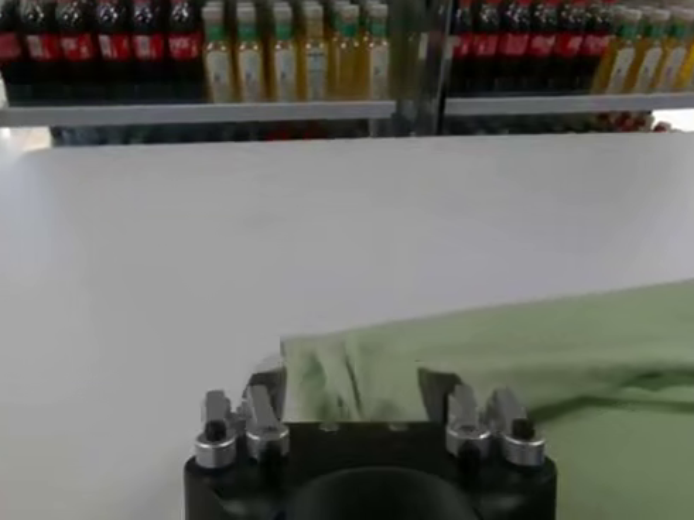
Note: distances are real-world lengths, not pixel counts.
Quick check: how far is point (339, 167) from point (115, 488)? 43.2 centimeters
Quick check: how far is point (366, 184) from point (584, 427)? 34.2 centimeters
Quick check: how far is point (58, 349) from point (85, 194)? 24.5 centimeters
Tell me the distance from the viewpoint to point (339, 167). 57.7 centimeters
